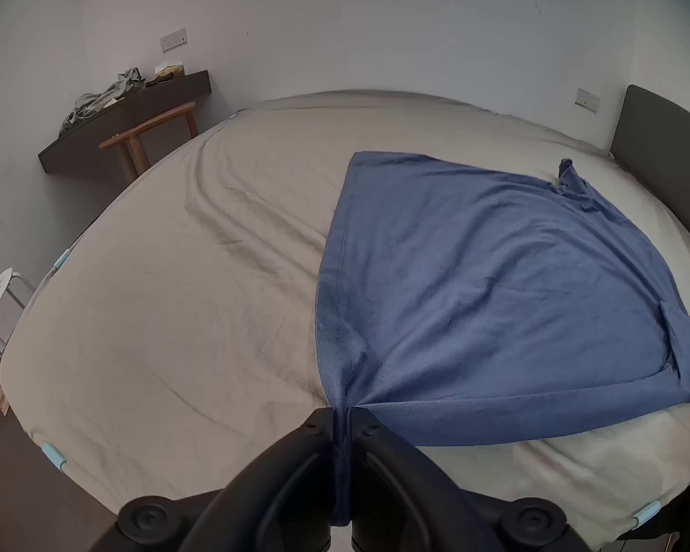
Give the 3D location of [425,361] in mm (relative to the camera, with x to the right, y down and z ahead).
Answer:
(64, 67, 198)

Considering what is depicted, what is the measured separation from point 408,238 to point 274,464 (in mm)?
292

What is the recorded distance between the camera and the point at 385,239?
31.7 cm

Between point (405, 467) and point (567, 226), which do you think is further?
point (567, 226)

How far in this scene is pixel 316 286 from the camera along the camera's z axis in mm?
268

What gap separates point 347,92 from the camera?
1105 mm

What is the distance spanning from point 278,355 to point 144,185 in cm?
59.8

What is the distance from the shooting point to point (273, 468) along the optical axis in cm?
6.2

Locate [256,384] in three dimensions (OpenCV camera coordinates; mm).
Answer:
(-73, 88, 199)

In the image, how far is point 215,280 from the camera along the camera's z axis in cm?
27.9

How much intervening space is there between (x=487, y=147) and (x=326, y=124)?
0.453 meters

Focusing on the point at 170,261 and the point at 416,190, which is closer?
the point at 170,261

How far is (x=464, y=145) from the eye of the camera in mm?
590

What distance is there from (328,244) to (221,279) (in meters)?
0.130

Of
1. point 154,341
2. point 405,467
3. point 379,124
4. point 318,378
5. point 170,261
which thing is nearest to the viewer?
point 405,467

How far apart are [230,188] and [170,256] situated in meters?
0.179

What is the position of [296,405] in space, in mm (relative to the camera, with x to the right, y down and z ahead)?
(-38, 99, 187)

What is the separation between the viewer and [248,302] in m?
0.257

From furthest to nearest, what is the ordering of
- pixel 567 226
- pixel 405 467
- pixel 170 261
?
pixel 567 226 → pixel 170 261 → pixel 405 467

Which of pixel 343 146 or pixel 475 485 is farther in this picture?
pixel 343 146

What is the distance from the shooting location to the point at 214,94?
1.146 meters

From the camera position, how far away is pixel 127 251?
33.3cm

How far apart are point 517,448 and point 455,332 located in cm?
11.5
